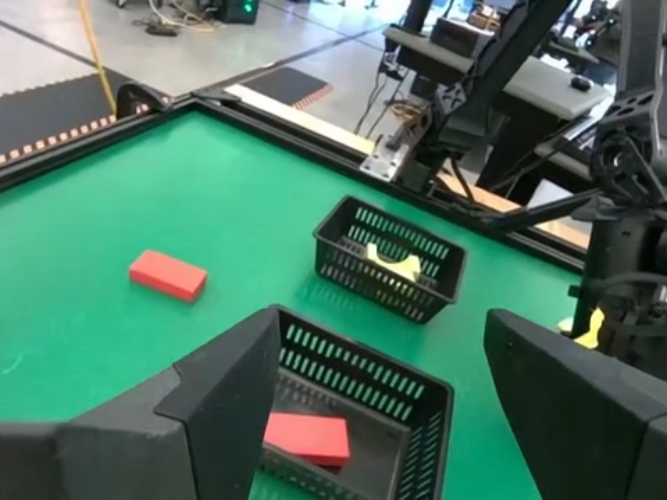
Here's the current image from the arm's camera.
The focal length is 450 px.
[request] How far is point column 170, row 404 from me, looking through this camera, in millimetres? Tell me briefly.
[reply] From the viewpoint of this photo, point column 170, row 404 is 63 mm away.
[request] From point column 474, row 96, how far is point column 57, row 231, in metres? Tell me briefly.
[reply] The real-world distance between point column 474, row 96 and point column 57, row 231 is approximately 0.497 m.
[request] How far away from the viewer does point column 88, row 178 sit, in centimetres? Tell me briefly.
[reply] Point column 88, row 178 lies at roughly 51.5 cm from the camera.
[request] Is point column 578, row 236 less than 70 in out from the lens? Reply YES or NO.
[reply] YES
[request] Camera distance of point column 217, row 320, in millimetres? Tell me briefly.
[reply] The distance between the lens and point column 217, row 320 is 412 mm.
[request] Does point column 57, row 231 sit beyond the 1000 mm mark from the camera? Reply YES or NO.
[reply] NO
